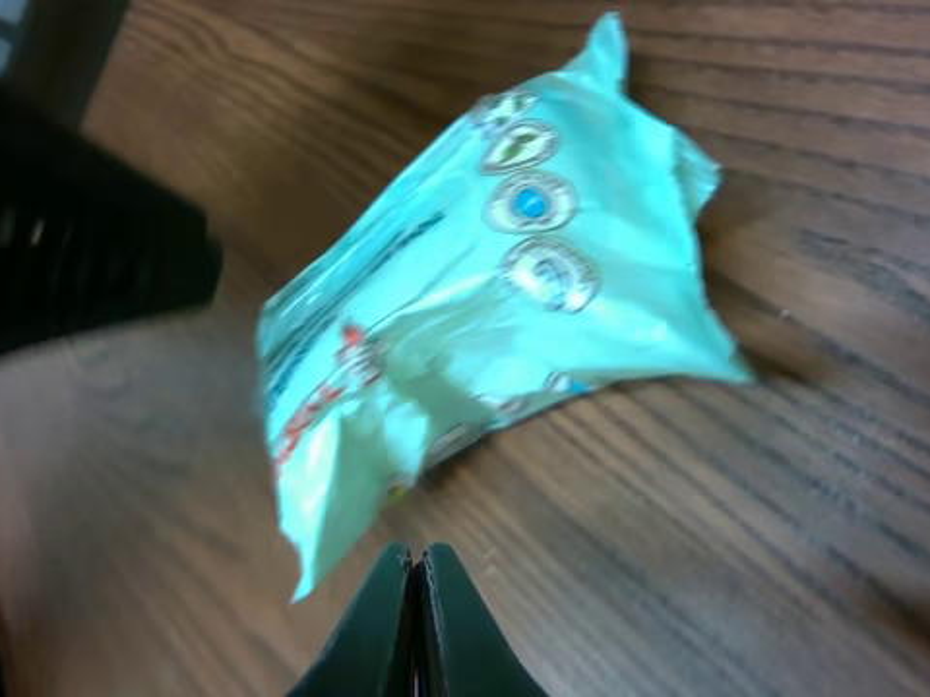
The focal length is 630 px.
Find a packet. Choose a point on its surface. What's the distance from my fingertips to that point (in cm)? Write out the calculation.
Where the fingertips would meet: pixel (411, 576), depth ≈ 9.5 cm
Packet: pixel (502, 293), depth ≈ 9.7 cm
Ahead = object depth - fingertip depth = 9.7 - 9.5 = 0.2 cm
Right of the fingertips ≈ 1.4 cm
Down from the fingertips ≈ -4.3 cm
Distance = sqrt(ahead^2 + right^2 + down^2) = sqrt(0.2^2 + 1.4^2 + (-4.3)^2) = 4.5 cm
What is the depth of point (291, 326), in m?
0.14
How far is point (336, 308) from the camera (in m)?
0.12
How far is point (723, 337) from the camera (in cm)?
8.8
